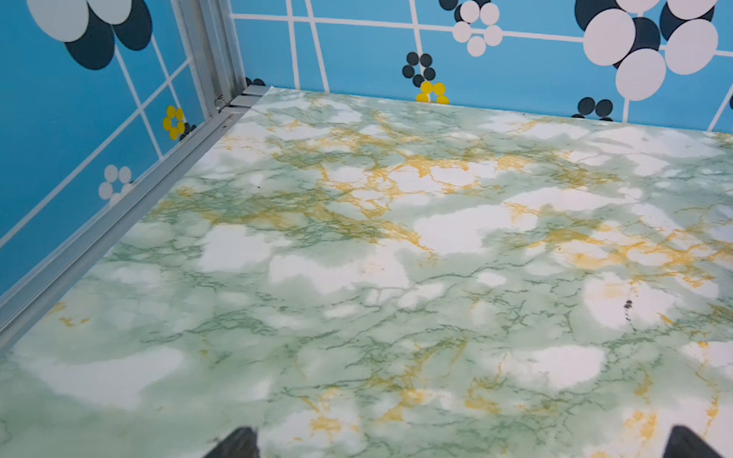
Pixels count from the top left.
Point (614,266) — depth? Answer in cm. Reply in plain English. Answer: Approximately 25.2 cm.
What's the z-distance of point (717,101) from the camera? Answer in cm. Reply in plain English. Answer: 40.8 cm from the camera.
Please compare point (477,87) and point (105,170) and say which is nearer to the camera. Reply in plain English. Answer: Pretty sure it's point (105,170).
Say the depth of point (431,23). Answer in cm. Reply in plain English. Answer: Depth: 43.0 cm.
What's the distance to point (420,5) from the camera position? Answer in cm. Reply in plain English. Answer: The depth is 42.2 cm.
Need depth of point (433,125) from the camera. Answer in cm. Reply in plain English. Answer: About 41.1 cm from the camera.
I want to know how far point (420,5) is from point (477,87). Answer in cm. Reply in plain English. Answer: Roughly 10.5 cm in a straight line.
